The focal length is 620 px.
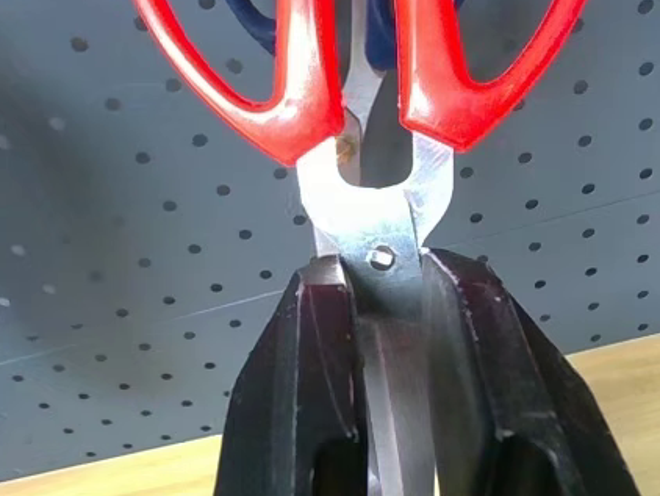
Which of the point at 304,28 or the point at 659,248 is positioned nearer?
the point at 304,28

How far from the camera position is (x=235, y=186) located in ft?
0.833

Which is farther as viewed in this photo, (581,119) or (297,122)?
(581,119)

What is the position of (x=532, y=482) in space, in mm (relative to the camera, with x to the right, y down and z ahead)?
(21, 24, 65)

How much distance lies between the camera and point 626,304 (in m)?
0.304

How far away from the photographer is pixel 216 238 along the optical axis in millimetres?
273

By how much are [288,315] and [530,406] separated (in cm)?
3.2

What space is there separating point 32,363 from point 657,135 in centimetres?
32.4

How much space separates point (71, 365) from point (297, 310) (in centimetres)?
29.2

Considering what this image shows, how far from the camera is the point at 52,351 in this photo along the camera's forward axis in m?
0.327

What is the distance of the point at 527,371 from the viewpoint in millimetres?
72

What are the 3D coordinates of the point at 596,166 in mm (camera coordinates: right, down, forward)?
(110, -34, 252)

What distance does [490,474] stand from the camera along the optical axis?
67mm

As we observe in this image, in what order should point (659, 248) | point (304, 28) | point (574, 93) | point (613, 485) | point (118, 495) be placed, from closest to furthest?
point (613, 485) < point (304, 28) < point (574, 93) < point (659, 248) < point (118, 495)

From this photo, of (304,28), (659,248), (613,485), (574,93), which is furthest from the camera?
(659,248)

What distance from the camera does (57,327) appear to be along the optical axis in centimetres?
31.4

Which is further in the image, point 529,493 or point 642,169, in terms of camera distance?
point 642,169

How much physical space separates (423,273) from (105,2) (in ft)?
0.538

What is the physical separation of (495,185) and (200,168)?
0.121 m

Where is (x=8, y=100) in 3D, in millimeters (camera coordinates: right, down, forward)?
(-120, -55, 228)

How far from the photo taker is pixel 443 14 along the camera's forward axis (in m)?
0.086

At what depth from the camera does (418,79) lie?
3.47 inches

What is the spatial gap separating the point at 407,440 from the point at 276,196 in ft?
0.535
